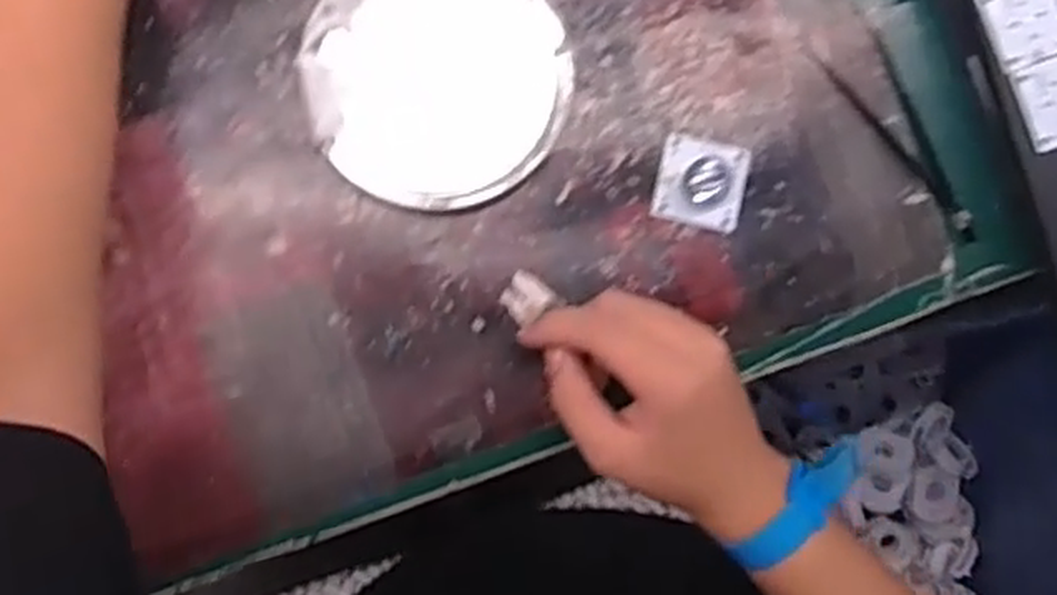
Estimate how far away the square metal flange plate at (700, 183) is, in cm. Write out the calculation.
Endpoints: (657, 173), (743, 193)
True size ~ 4.5 cm
Apparent size = sqrt((743 - 657)**2 + (193 - 173)**2) = 88 px
Focal length ~ 980 px
Distance from the camera = focal length * true size / apparent size = 980 * 4.5 / 88 = 50.1 cm
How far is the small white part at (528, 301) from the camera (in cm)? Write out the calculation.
Endpoints: (516, 271), (552, 307)
True size ~ 2.6 cm
Apparent size = sqrt((552 - 516)**2 + (307 - 271)**2) = 51 px
Distance from the camera = focal length * true size / apparent size = 980 * 2.6 / 51 = 50.0 cm
